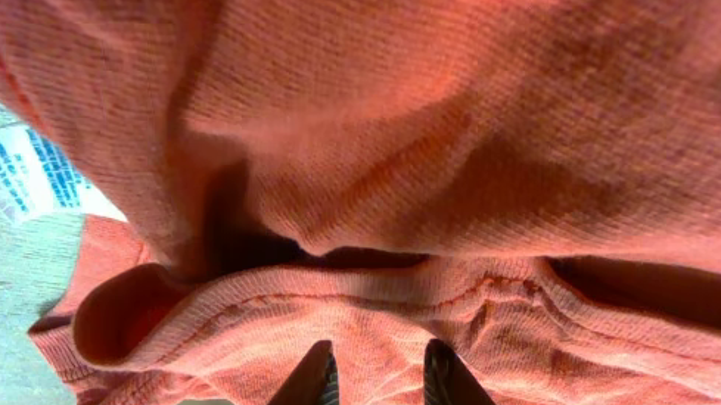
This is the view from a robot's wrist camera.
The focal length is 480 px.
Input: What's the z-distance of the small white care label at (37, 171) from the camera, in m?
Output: The depth is 0.106 meters.
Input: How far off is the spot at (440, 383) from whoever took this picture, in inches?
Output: Roughly 3.1 inches.
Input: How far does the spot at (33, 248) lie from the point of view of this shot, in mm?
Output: I'd estimate 130 millimeters.
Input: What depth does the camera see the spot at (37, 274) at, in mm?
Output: Depth: 140 millimeters.
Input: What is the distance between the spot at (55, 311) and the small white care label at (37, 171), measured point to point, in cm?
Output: They're about 6.9 centimeters apart.
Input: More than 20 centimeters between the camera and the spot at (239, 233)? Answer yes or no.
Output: no
